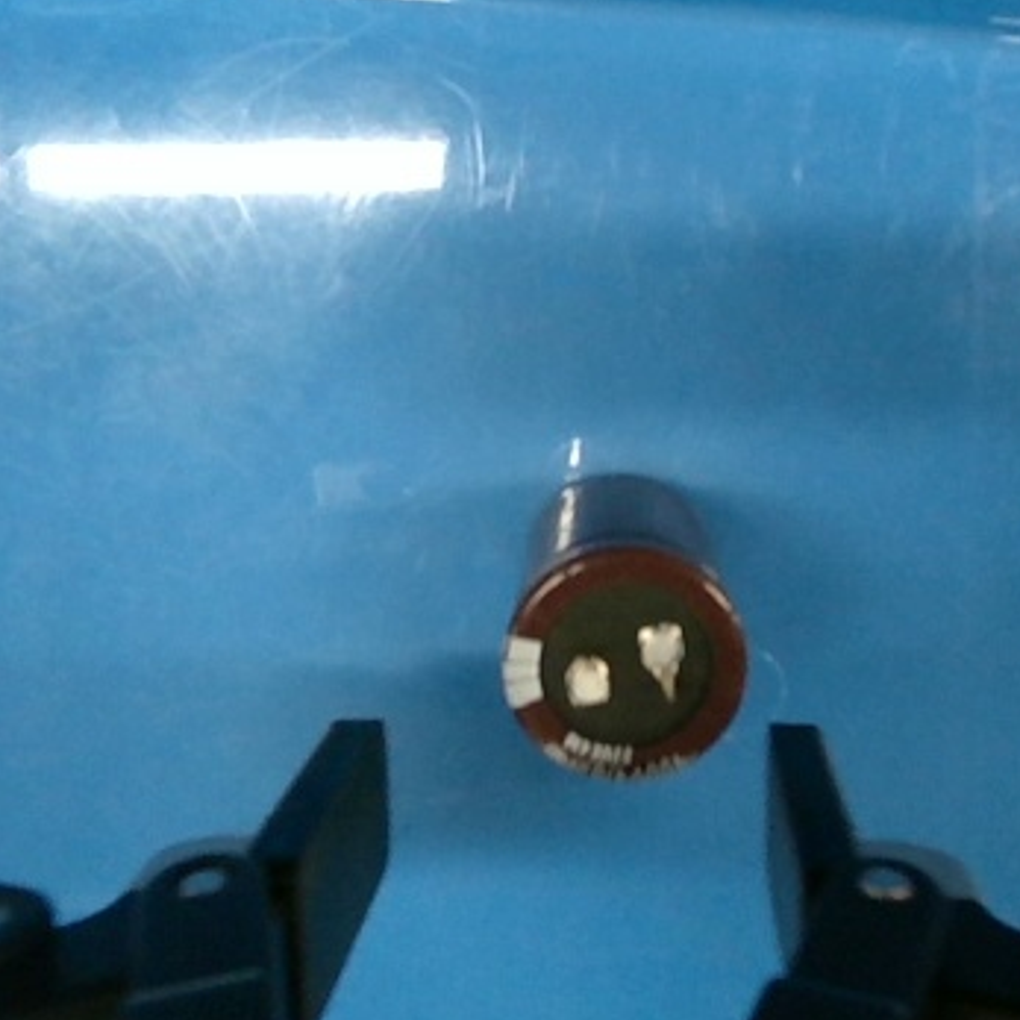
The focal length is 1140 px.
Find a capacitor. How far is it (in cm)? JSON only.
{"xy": [627, 656], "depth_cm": 13.8}
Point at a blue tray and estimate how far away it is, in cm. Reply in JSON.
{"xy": [133, 407], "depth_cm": 18.0}
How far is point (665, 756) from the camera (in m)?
0.139
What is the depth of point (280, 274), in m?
0.178
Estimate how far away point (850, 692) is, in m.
0.190
